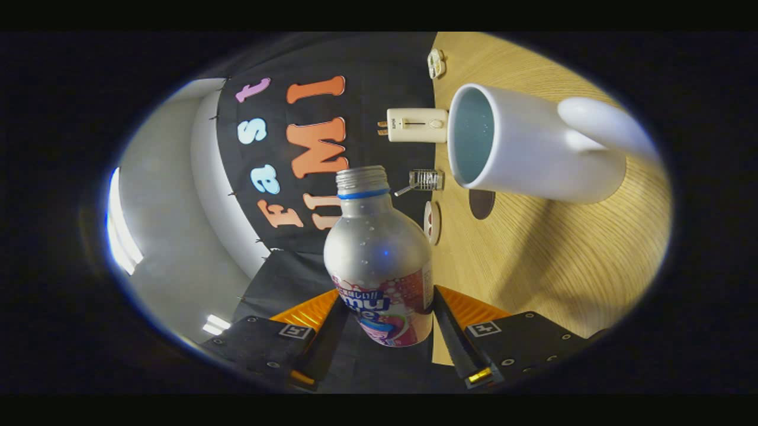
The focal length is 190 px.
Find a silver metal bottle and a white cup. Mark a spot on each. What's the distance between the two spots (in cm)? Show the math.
Silver metal bottle: at (377, 250), depth ≈ 9.5 cm
White cup: at (498, 151), depth ≈ 6.0 cm
Difference across the image ≈ 6.6 cm
Depth difference = 9.5 - 6.0 = 3.5 cm
Distance = sqrt(difference across the image^2 + depth difference^2) = sqrt(6.6^2 + 3.5^2) = 7.5 cm
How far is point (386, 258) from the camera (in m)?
0.09
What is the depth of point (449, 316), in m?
0.09
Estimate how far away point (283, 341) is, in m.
0.06
